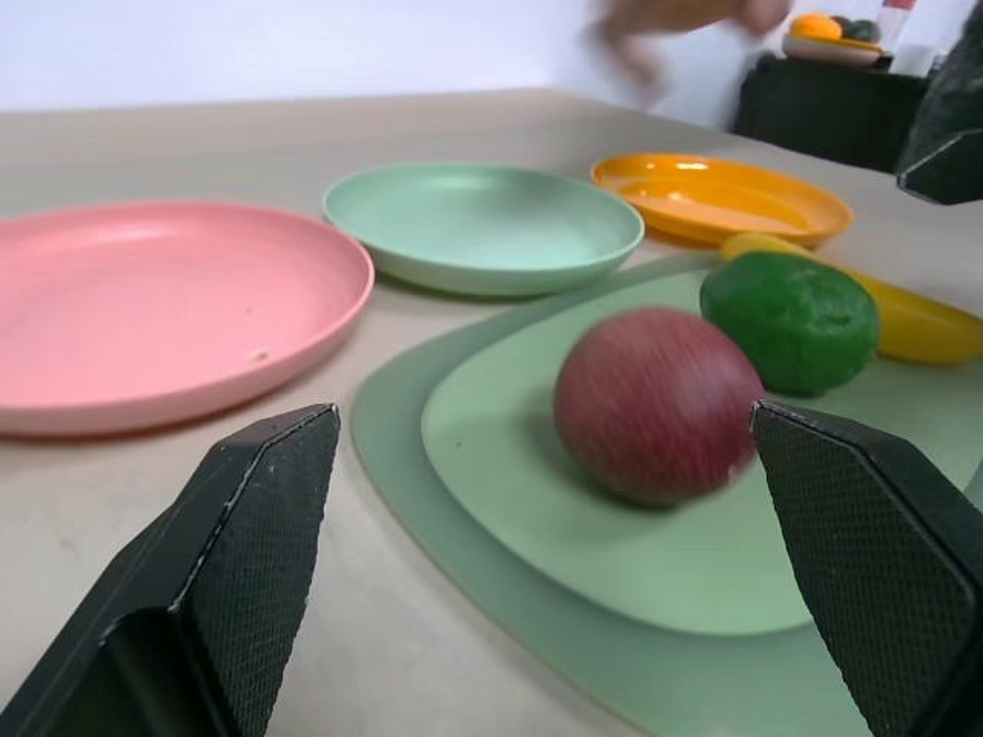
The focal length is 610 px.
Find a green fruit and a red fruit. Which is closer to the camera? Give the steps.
Green fruit: at (800, 318), depth: about 23.1 cm
Red fruit: at (656, 392), depth: about 16.8 cm
Depths: 16.8 < 23.1
Answer: red fruit
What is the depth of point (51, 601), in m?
0.152
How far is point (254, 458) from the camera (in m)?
0.073
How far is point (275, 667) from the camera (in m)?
0.074
